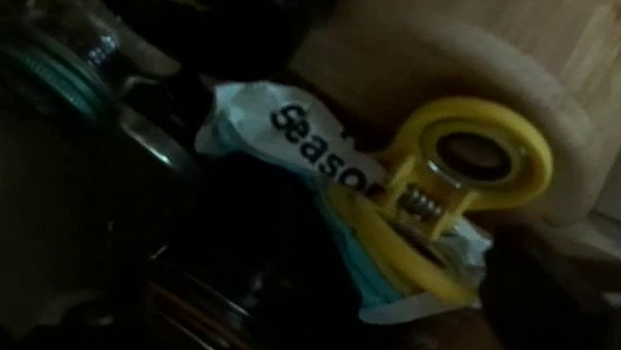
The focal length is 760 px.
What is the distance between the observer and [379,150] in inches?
8.05

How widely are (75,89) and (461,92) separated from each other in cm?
11.4

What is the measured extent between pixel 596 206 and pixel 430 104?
0.068 metres

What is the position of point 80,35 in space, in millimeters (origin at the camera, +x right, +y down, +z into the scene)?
(-70, -43, 226)

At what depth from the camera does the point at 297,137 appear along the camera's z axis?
20.6 cm

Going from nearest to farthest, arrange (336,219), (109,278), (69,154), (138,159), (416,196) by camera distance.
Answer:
(416,196), (336,219), (138,159), (109,278), (69,154)

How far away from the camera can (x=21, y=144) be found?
0.381 m

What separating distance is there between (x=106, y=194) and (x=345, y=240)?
218 mm

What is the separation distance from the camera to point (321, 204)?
0.221 metres

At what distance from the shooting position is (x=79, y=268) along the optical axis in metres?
0.392

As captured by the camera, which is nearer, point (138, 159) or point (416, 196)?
point (416, 196)

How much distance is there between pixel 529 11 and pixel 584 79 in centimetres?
1.9

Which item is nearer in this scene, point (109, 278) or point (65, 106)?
point (65, 106)

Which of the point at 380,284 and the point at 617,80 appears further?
the point at 380,284

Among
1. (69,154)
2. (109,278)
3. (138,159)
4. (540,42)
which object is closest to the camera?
(540,42)

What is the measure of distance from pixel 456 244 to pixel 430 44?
0.055 metres

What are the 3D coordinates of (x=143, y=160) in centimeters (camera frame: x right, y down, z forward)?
(-5.8, -0.5, 25.9)

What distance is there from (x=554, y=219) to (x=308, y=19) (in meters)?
0.084

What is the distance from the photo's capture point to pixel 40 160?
0.386 meters

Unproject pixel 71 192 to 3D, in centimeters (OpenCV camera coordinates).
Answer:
(-12.8, 0.9, 39.3)

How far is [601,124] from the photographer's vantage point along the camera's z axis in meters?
0.181

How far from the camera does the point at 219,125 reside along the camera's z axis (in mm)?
210

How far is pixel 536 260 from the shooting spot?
0.493ft
